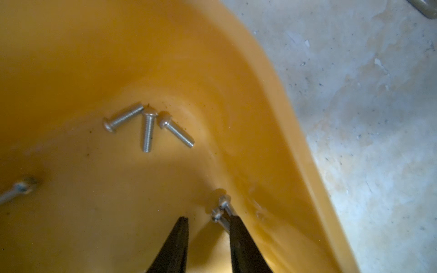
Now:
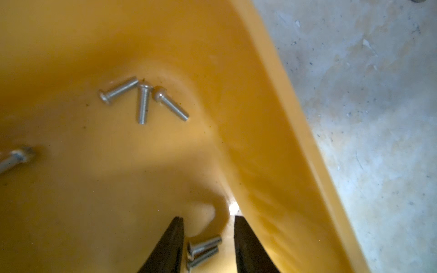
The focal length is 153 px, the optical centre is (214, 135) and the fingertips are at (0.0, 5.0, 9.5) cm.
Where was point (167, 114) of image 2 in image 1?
[172, 140]
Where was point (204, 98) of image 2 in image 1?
[210, 124]
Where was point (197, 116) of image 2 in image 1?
[203, 142]
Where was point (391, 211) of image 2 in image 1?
[401, 237]
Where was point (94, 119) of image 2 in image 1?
[97, 146]
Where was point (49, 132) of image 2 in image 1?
[51, 162]
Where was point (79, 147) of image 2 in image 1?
[82, 175]
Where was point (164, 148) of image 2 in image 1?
[168, 175]
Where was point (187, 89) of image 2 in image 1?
[192, 115]
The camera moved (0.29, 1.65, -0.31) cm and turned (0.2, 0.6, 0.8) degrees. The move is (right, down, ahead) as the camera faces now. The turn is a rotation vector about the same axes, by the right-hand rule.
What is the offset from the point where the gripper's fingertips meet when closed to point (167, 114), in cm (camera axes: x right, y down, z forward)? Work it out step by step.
In image 1: (172, 140)
Lens distortion: small
Without the rotation = (172, 140) rotated by (-0.2, -0.6, -0.8) degrees = (170, 141)
Disparity in y = 141 - 114 = 27 px
Pixels from centre = 141 - 135 = 6 px
Depth = (focal length * move down - pixels from centre * move ahead) / disparity = (153 * 1.65 - 6 * (-0.31)) / 27 = (252.45 - (-1.86)) / 27 = 254.31 / 27 = 9.4 cm
Right of the camera = (x - centre x) * depth / focal length = (167 - 214) * 9.4 / 153 = -2.9 cm
Down from the camera = (y - centre y) * depth / focal length = (114 - 135) * 9.4 / 153 = -1.3 cm
From the fingertips = (right, down, depth) - fingertips = (-2.9, -1.3, 9.4) - (0.0, 5.0, 9.5) = (-2.9, -6.3, -0.1) cm
Would closing now pinch that exact spot? no
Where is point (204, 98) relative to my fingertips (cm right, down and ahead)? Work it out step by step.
In image 1: (210, 124)
Lens distortion: small
Without the rotation = (210, 124) rotated by (-0.2, -0.6, -0.8) degrees = (208, 125)
Disparity in y = 125 - 98 = 27 px
Pixels from centre = 125 - 135 = -10 px
Depth = (focal length * move down - pixels from centre * move ahead) / disparity = (153 * 1.65 - (-10) * (-0.31)) / 27 = (252.45 - 3.1) / 27 = 249.35 / 27 = 9.2 cm
Right of the camera = (x - centre x) * depth / focal length = (204 - 214) * 9.2 / 153 = -0.6 cm
Down from the camera = (y - centre y) * depth / focal length = (98 - 135) * 9.2 / 153 = -2.2 cm
From the fingertips = (right, down, depth) - fingertips = (-0.6, -2.2, 9.2) - (0.0, 5.0, 9.5) = (-0.6, -7.2, -0.3) cm
Would closing now pinch that exact spot? no
